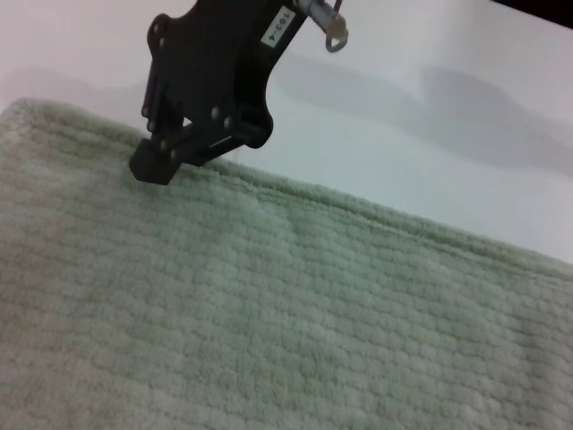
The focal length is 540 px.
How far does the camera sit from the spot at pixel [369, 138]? 386 millimetres.
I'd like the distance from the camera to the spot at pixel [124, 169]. 298 millimetres.
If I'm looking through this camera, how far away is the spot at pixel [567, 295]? 303 millimetres.
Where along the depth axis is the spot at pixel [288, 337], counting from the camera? 249 millimetres.
